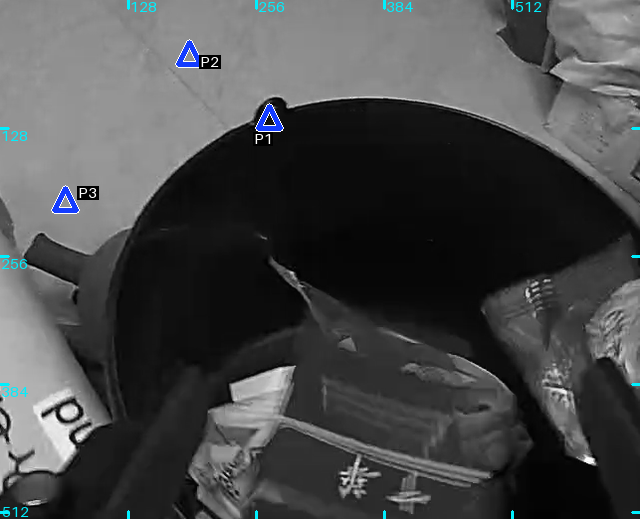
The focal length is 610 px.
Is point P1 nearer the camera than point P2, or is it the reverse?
point P1

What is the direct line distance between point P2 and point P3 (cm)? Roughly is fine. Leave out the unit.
35

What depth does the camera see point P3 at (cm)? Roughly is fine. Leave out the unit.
74

